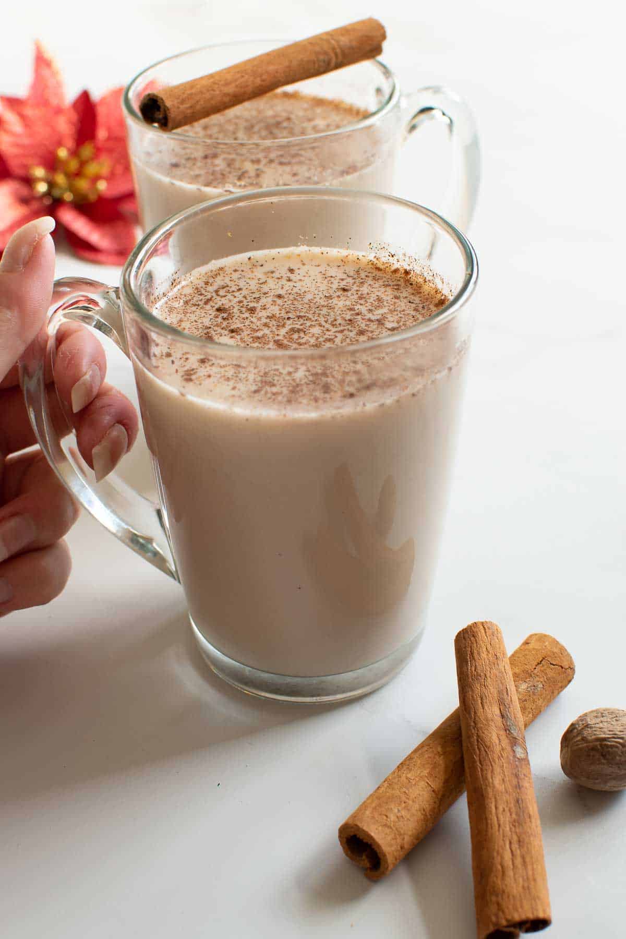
I want to know how far the cinnamon stick at (442, 768) is from the camera. I need it in centimeters. Answer in a sentence. The photo places the cinnamon stick at (442, 768) at a depth of 37.1 centimeters.
I want to know how far the surface at (567, 514) is from the camera. I need it in centimeters. Answer in a sentence. The photo places the surface at (567, 514) at a depth of 45.8 centimeters.
I want to know how far the glass mug handle at (65, 457) is from the camera. I need it in centimeters. Answer in a sentence. The photo places the glass mug handle at (65, 457) at a depth of 41.0 centimeters.
I want to know how far the clear glass mug with drink at (285, 446) is from the camera. I need it in centimeters. Answer in a sentence. The photo places the clear glass mug with drink at (285, 446) at a depth of 35.4 centimeters.
I want to know how far the mug rim at (297, 352) is from the camera. I need it in centimeters. Answer in a sentence. The photo places the mug rim at (297, 352) at a depth of 34.1 centimeters.
I want to know how far the surface at (599, 465) is from the camera. I need it in centimeters. Answer in a sentence. The photo places the surface at (599, 465) at a depth of 47.7 centimeters.
How much distance separates the camera from the surface at (192, 743), in centimeters? Answer in a sentence. The distance from the camera to the surface at (192, 743) is 39.4 centimeters.
What's the depth to the surface at (194, 379), in centimeters? Answer in a sentence. The distance between the lens and the surface at (194, 379) is 35.9 centimeters.
